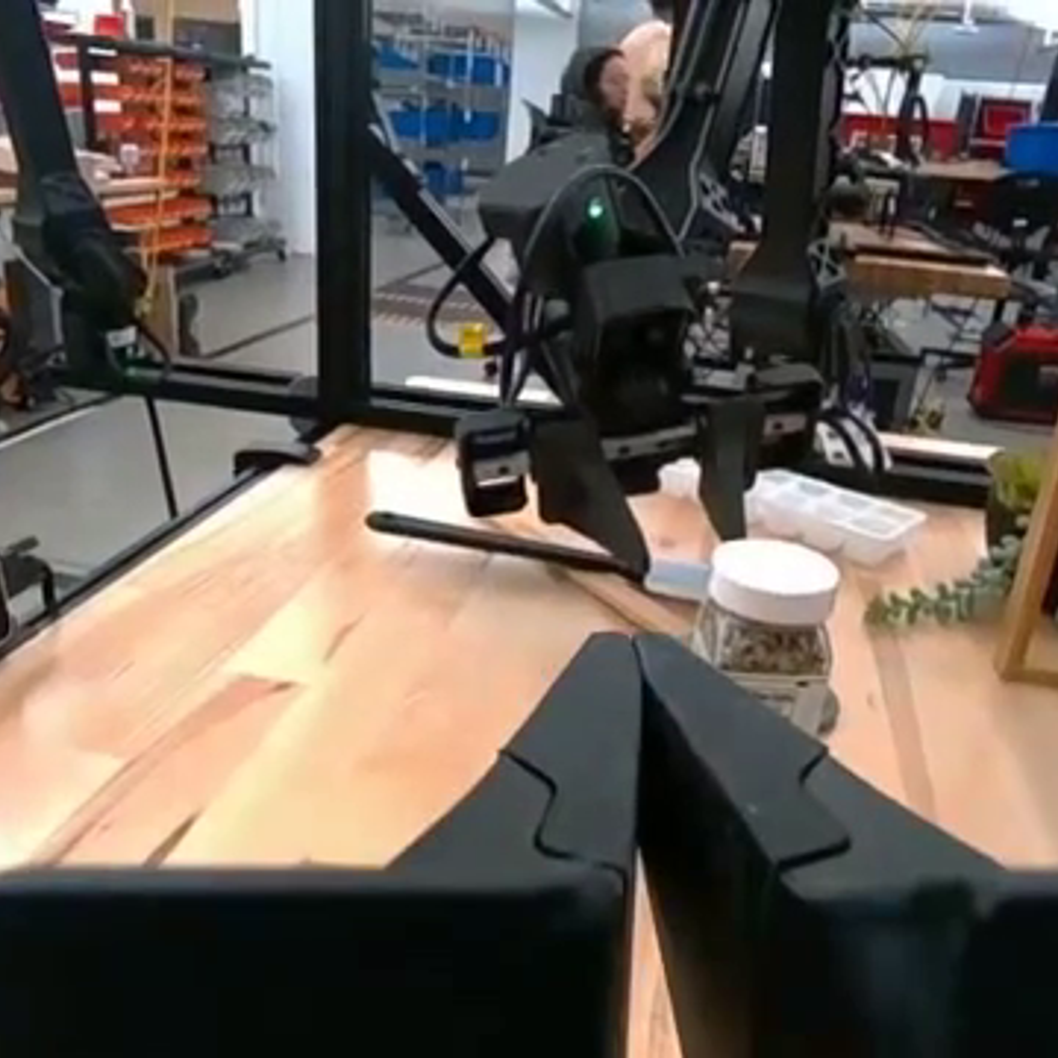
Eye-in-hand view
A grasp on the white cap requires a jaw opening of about 43 millimeters.
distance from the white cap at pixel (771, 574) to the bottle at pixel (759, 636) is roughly 21 millimeters
